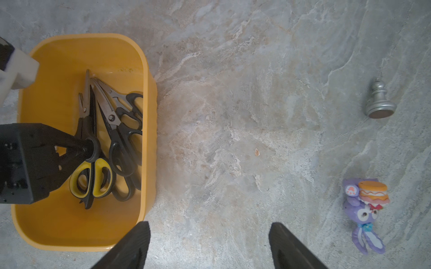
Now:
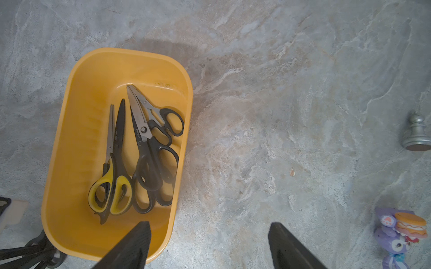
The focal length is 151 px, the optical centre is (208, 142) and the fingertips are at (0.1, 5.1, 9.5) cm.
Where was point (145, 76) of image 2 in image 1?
[106, 64]
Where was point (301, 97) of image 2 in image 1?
[261, 75]
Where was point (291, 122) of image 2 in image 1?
[252, 101]
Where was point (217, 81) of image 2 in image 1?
[175, 67]
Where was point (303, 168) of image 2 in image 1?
[267, 146]
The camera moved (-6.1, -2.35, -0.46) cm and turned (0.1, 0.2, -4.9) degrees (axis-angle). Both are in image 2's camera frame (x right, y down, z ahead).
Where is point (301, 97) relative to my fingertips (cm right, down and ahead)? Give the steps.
Match in image 1: (261, 75)
Lens distortion: small
Without the rotation = (261, 75) rotated by (-0.1, -0.2, 4.9) degrees = (266, 80)
Shift in x = 266 - 301 = -35 px
Pixels from centre = 266 - 208 = 58 px
Depth = (focal length * move right - pixels from centre * move ahead) / shift = (151 * (-6.1) - 58 * (-0.46)) / (-35) = (-921.1 - (-26.68)) / (-35) = -894.42 / (-35) = 25.6 cm
Right of the camera: about 15.8 cm
Down from the camera: about -7.1 cm
Offset = (right, down, depth) - fingertips = (15.8, -7.1, 25.6) - (0.1, 5.1, 9.5) = (15.7, -12.2, 16.1) cm
If I closed now, would that point be between the fingertips? no
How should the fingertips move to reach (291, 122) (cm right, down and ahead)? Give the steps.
Match in image 1: (252, 101)
Lens distortion: small
Without the rotation = (252, 101) rotated by (-0.1, -0.2, 4.9) degrees = (255, 105)
Shift in x = 255 - 291 = -36 px
Pixels from centre = 255 - 208 = 47 px
Depth = (focal length * move right - pixels from centre * move ahead) / shift = (151 * (-6.1) - 47 * (-0.46)) / (-36) = (-921.1 - (-21.62)) / (-36) = -899.48 / (-36) = 25.0 cm
Right of the camera = (x - centre x) * depth / focal length = (291 - 208) * 25.0 / 151 = 13.7 cm
Down from the camera = (y - centre y) * depth / focal length = (122 - 142) * 25.0 / 151 = -3.3 cm
Offset = (right, down, depth) - fingertips = (13.7, -3.3, 25.0) - (0.1, 5.1, 9.5) = (13.6, -8.4, 15.5) cm
If I closed now, would that point be between the fingertips? no
